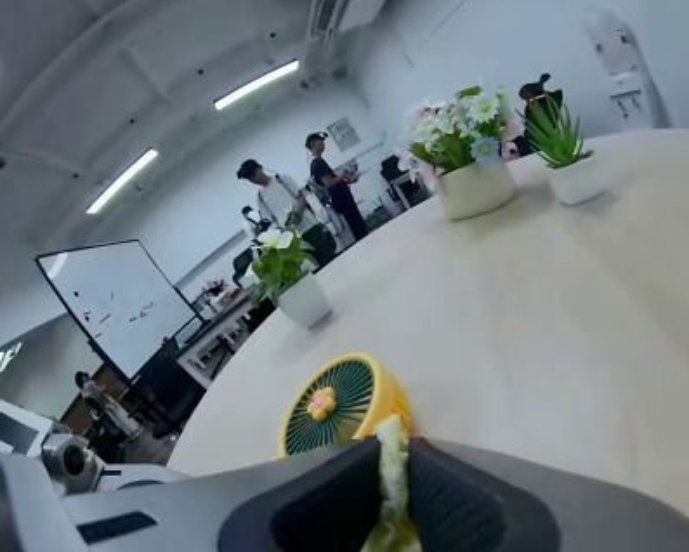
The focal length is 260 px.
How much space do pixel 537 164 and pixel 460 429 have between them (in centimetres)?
56.0

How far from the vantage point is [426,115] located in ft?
1.115

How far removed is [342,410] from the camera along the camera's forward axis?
0.126 meters

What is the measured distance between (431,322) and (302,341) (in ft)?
0.708

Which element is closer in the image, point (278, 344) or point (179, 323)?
point (278, 344)

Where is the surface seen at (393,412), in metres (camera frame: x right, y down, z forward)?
(0.022, 0.067, 0.116)

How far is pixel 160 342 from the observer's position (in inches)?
70.46

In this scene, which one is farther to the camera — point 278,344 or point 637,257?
point 278,344

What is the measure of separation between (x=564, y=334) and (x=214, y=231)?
5.016m

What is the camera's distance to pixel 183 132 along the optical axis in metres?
3.866

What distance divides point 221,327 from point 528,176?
164.5 cm

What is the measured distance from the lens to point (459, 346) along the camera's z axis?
16.8 centimetres

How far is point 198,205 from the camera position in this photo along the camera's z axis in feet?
14.380

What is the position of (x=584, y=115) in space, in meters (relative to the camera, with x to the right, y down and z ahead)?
(1.924, -1.467, 1.511)

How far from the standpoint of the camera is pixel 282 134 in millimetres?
4587

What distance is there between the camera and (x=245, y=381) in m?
0.388

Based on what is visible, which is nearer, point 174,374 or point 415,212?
point 415,212
